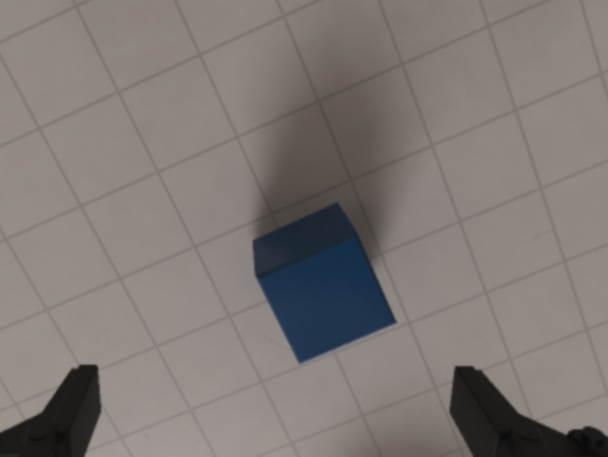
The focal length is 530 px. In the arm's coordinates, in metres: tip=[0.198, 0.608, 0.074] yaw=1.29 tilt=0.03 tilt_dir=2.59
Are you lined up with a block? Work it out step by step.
Block: at (320, 284)
Where the gripper would land: (266, 302)
Gap right in the image ~ 0.015 m
Gap up in the image ~ 0.024 m
Image right, in the arm's axes = (cos(yaw), sin(yaw)) = (cos(1.29), sin(1.29)) = (0.277, 0.961)
Image up, in the arm's axes = (-sin(yaw), cos(yaw)) = (-0.961, 0.277)
Move = gap right * image right + gap up * image up = 0.015 * (0.277, 0.961) + 0.024 * (-0.961, 0.277) = (-0.019, 0.021) m
Goal = tip + move = (0.198, 0.608) + (-0.019, 0.021) = (0.179, 0.629) m
Length of the move = sqrt((-0.019)**2 + 0.021**2) = 0.028 m
Lined up (within 0.02 m)? 0.028 >= 0.02, so no
